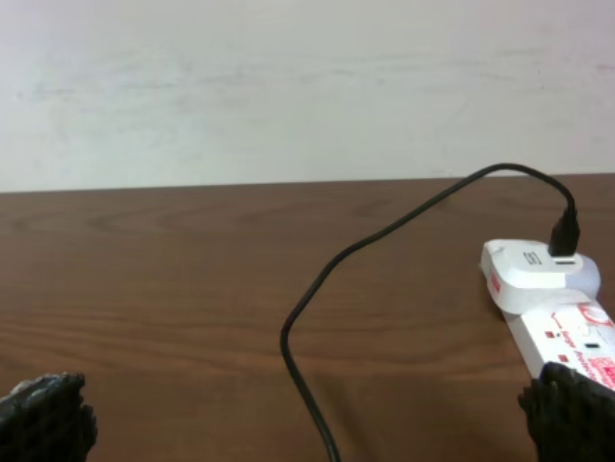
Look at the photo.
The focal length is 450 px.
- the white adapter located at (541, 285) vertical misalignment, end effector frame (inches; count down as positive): 3
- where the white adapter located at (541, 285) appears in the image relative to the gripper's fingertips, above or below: above
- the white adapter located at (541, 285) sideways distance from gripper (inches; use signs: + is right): 7
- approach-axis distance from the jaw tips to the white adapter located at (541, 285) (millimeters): 198
